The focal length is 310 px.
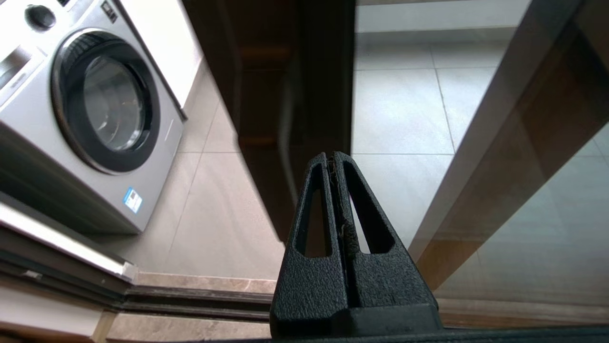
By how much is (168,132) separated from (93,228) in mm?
512

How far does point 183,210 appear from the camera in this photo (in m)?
1.318

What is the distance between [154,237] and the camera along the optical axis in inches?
50.47

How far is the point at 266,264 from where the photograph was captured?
3.817 feet

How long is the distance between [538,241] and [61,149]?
160.3 cm

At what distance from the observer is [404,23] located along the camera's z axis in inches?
64.04

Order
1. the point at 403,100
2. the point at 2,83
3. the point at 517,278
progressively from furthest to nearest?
the point at 403,100 → the point at 517,278 → the point at 2,83

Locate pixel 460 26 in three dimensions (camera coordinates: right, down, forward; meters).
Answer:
(0.799, -0.764, 1.578)

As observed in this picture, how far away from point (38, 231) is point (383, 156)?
1.221 metres

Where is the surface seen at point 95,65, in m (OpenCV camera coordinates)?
(-0.683, -0.346, 0.973)

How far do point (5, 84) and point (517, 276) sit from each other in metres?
1.590

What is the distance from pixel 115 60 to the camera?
102.7 centimetres

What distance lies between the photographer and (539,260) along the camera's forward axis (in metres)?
1.073

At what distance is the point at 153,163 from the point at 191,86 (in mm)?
562

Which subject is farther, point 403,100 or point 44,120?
point 403,100

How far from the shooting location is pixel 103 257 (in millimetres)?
1074

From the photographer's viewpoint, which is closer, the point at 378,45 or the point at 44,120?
the point at 44,120

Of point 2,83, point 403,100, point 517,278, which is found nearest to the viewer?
point 2,83

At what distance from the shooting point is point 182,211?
4.327 feet

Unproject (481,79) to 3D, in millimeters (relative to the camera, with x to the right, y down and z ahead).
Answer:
(856, -460, 1494)

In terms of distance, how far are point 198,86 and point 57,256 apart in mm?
1061

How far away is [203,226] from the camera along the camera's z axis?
4.170 feet
